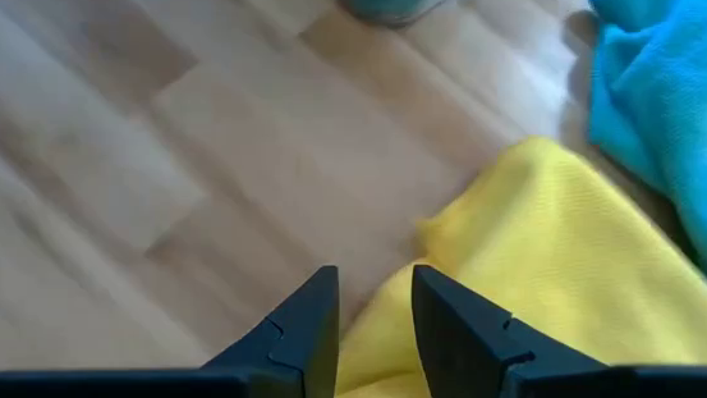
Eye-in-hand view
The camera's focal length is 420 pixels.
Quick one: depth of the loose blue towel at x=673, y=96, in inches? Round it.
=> 8 inches
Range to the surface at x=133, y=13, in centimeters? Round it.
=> 19 centimeters
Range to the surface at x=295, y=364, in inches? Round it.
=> 2 inches
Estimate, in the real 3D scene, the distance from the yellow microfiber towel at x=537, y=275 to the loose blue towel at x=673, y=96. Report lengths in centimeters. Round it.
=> 12 centimeters
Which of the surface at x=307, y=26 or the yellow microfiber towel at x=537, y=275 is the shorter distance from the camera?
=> The yellow microfiber towel at x=537, y=275
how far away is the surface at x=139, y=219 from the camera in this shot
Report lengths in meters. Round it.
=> 0.16 meters
